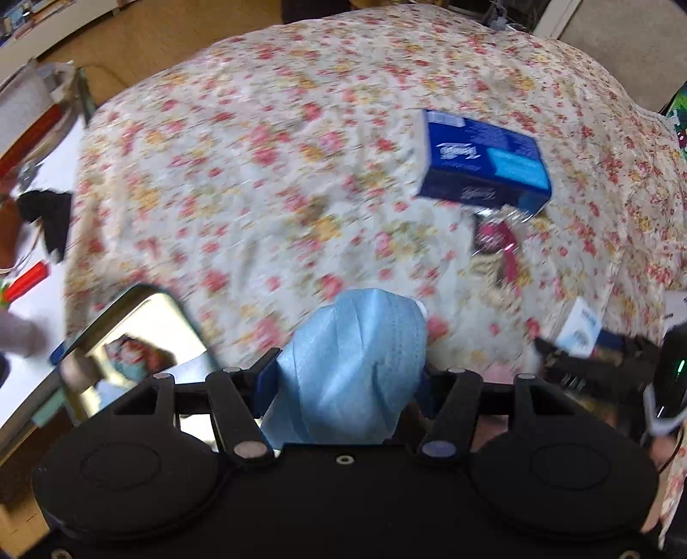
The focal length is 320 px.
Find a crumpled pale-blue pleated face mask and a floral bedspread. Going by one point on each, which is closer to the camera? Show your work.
Crumpled pale-blue pleated face mask: pixel (352, 366), depth ≈ 10.9 cm
Floral bedspread: pixel (257, 150), depth ≈ 31.8 cm
Depths: 10.9 < 31.8
Answer: crumpled pale-blue pleated face mask
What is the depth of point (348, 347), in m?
0.11
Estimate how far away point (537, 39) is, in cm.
43.4
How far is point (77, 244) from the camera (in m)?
0.28
